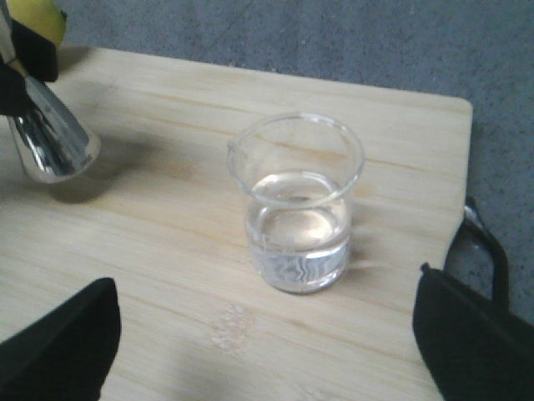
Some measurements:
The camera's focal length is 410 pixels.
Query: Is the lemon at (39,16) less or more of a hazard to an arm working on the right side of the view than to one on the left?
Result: Less.
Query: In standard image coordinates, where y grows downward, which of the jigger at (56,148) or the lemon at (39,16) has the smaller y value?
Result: The lemon.
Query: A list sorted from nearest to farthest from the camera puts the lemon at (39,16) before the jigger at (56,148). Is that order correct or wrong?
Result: Wrong.
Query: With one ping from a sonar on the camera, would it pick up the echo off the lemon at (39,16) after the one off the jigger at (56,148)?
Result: Yes.
